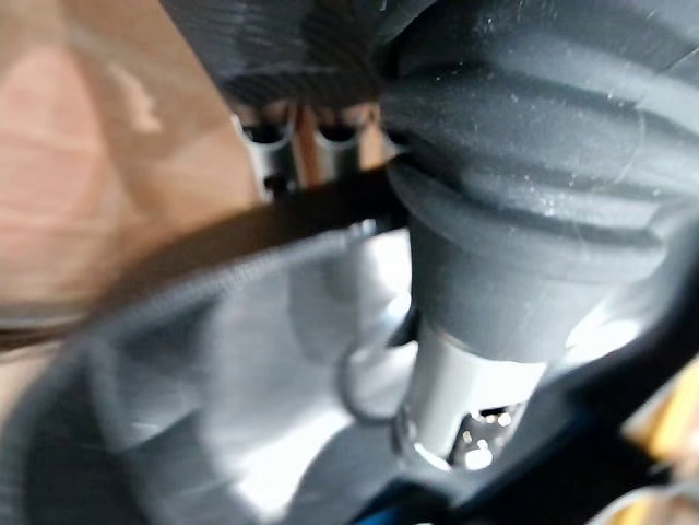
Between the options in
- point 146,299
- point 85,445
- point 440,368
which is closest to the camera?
point 146,299

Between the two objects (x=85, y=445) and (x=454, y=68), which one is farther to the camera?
(x=85, y=445)

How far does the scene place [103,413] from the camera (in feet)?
0.429

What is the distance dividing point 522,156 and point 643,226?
3.9cm

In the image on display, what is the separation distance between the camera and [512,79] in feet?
0.242

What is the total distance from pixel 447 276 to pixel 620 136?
5.0cm

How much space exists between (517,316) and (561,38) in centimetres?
6.0

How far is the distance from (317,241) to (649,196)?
8.2 centimetres

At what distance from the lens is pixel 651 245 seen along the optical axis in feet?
0.272

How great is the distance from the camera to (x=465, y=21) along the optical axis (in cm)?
7.2

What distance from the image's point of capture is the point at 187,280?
0.076m

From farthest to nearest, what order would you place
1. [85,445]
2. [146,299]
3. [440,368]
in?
[85,445], [440,368], [146,299]

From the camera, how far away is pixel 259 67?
92 millimetres

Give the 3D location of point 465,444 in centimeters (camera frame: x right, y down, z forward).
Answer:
(3.8, 6.2, 12.1)

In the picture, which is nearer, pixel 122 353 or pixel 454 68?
pixel 454 68

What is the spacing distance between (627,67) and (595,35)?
0.011m

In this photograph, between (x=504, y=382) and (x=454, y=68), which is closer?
(x=454, y=68)

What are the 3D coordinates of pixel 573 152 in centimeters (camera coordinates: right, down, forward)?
(4.9, -2.7, 7.6)

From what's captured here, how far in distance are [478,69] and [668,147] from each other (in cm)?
4.8

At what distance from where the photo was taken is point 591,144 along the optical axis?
7.6 cm

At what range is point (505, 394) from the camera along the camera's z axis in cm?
10.3

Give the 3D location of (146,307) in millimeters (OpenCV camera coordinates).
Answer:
(-48, 8, 75)

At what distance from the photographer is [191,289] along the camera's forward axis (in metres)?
0.080
